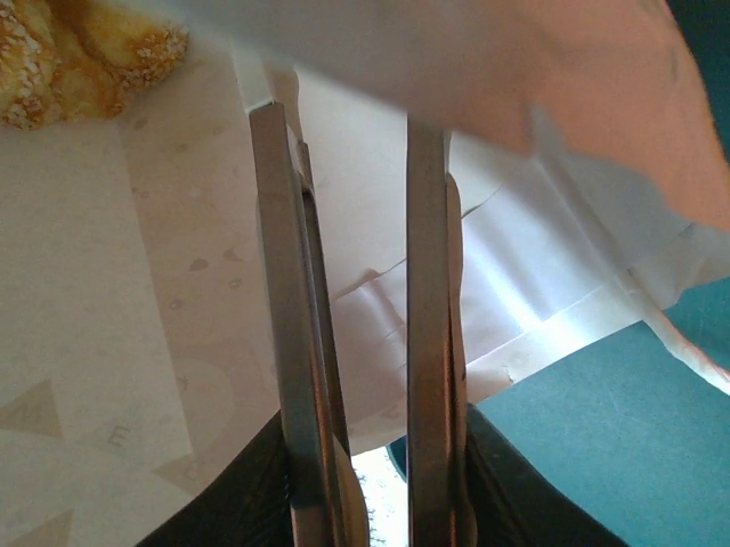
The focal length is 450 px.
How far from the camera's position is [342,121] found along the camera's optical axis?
19.1 centimetres

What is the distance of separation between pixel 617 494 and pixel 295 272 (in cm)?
17.5

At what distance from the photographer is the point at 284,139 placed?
0.090 meters

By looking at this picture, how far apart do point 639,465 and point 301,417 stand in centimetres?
16.0

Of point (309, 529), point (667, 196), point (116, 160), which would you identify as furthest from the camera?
point (116, 160)

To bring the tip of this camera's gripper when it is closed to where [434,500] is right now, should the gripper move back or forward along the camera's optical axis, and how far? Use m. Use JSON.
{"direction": "back", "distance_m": 0.023}

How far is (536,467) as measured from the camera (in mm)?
193

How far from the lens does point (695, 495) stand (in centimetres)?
16.6

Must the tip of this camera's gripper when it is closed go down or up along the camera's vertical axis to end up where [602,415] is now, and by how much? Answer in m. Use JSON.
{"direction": "down", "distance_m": 0.022}

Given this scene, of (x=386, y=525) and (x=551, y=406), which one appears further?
(x=386, y=525)

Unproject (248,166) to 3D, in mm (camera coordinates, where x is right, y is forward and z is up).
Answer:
(-59, 220, 55)

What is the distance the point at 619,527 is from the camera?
18.3 centimetres

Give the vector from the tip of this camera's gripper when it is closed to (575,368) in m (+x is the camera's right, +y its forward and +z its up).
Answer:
(0.080, 0.077, -0.004)

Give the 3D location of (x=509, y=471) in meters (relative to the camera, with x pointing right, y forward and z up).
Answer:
(0.021, 0.064, -0.028)

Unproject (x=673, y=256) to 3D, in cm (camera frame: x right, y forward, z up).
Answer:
(10.5, 15.0, 0.7)

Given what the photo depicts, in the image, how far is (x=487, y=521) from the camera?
6.7cm

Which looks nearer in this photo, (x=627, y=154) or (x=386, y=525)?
(x=627, y=154)

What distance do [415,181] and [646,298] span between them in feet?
0.386

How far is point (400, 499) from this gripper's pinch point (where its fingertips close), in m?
0.168

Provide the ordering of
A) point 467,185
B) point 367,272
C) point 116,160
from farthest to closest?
point 116,160 > point 367,272 > point 467,185

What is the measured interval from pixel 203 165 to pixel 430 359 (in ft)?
0.633

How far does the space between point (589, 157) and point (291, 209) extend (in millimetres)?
117

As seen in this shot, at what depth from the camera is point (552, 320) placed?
174 millimetres

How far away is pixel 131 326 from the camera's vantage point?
0.239 m

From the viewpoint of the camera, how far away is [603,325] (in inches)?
6.49

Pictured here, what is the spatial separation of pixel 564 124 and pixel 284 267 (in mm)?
121

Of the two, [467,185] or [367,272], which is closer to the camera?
[467,185]
